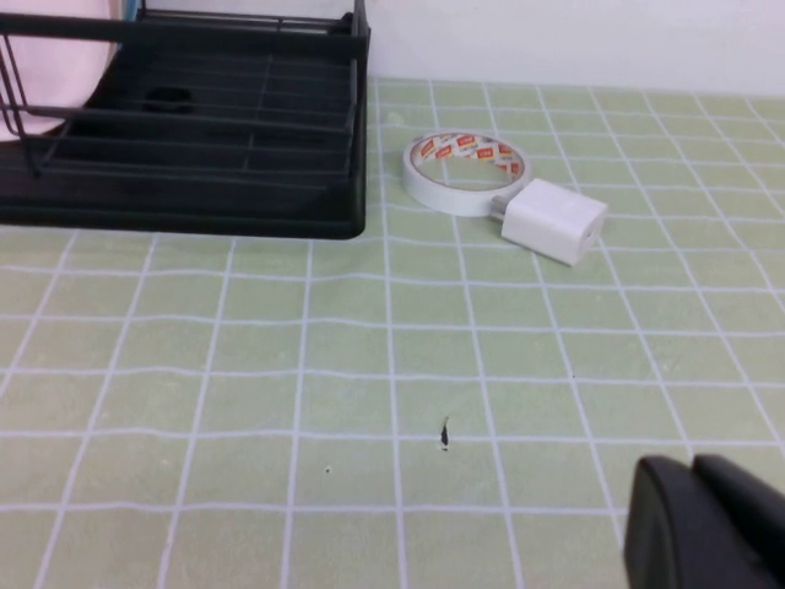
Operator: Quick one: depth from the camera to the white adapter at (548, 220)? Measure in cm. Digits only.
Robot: 46.1
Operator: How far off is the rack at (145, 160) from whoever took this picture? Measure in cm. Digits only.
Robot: 47.6
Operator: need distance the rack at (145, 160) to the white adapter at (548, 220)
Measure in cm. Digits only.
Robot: 25.7
